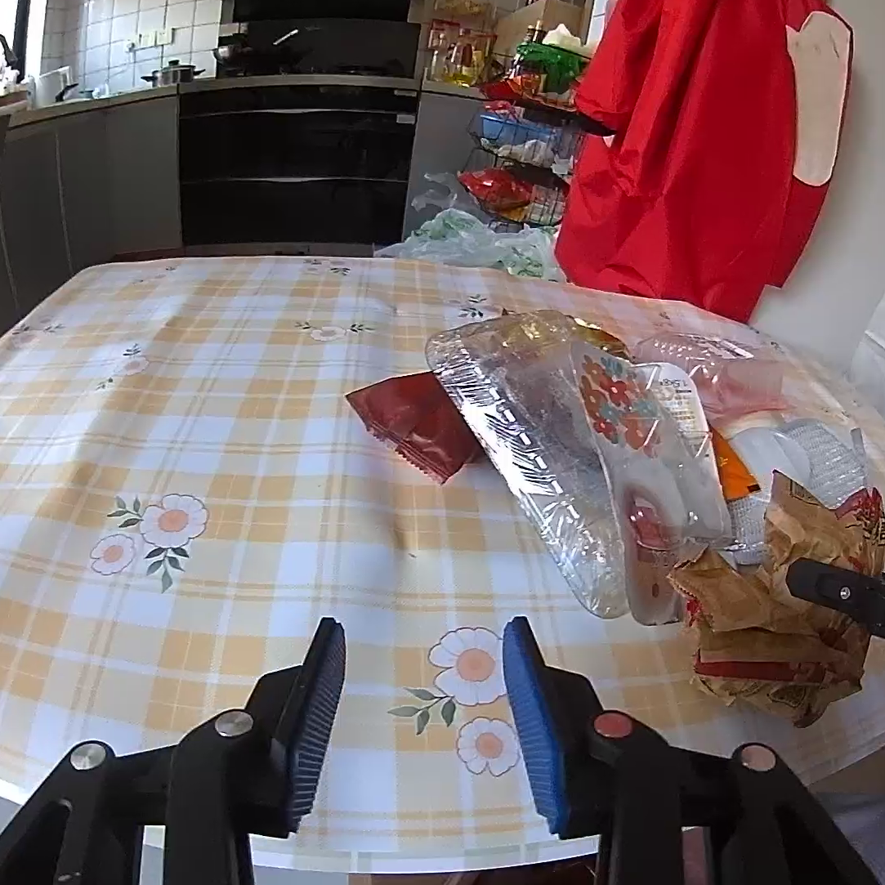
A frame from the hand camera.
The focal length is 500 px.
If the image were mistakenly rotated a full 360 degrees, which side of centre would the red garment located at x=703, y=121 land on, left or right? right
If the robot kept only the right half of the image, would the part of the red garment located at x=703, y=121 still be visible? yes
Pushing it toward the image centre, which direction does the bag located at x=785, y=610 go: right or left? left
